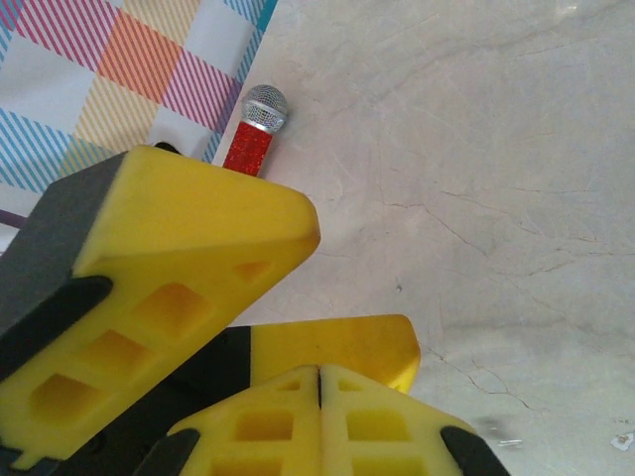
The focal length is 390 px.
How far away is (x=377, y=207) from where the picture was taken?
304 mm

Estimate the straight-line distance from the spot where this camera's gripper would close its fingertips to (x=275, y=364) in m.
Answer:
0.038

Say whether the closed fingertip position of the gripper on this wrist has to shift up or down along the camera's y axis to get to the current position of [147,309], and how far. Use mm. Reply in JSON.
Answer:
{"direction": "up", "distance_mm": 24}

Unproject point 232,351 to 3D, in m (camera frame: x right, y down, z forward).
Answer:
(-0.029, 0.041, 0.141)

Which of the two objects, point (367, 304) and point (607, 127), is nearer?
point (607, 127)

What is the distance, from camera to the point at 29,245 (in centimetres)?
7.1

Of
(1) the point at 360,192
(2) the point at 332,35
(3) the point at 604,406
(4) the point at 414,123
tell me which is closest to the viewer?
(3) the point at 604,406

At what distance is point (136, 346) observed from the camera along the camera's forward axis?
67mm

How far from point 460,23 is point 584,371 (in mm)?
250

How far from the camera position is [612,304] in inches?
7.09

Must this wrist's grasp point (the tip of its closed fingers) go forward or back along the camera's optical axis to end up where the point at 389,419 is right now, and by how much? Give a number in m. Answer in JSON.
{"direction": "back", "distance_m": 0.022}

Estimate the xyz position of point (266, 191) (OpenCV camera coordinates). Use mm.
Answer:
(-8, -9, 71)

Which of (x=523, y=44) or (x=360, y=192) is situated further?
(x=360, y=192)

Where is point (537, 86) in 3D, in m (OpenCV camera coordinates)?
(0.136, -0.092, 0.234)

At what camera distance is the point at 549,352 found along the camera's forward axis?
194mm

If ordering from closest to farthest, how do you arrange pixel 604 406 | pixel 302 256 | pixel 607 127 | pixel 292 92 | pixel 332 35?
pixel 302 256
pixel 604 406
pixel 607 127
pixel 332 35
pixel 292 92

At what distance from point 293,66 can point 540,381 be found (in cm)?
40.4

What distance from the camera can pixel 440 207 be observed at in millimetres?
262

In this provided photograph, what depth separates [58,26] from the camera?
472 millimetres

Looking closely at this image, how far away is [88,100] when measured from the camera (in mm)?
512

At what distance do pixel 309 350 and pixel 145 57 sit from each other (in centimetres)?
55.2

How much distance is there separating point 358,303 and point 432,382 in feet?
0.258

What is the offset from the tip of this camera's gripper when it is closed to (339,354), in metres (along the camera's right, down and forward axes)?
(0.007, -0.001, 0.023)

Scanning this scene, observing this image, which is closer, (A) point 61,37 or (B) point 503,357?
(B) point 503,357

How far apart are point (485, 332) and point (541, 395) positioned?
4.0cm

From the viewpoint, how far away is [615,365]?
17.4cm

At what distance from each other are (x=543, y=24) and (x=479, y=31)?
0.044 m
